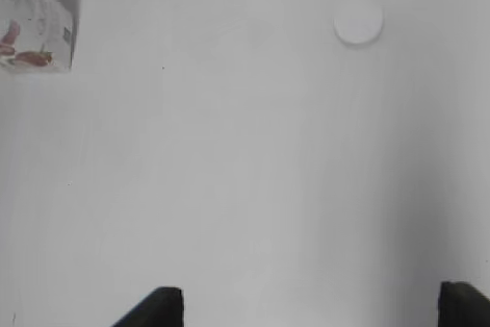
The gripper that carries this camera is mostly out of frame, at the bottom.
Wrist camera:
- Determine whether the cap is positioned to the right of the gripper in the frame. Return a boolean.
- True
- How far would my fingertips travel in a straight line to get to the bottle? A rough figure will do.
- 0.36 meters from the fingertips.
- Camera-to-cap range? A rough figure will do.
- Looks like 0.40 meters.
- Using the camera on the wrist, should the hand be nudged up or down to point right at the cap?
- Move up in the image.
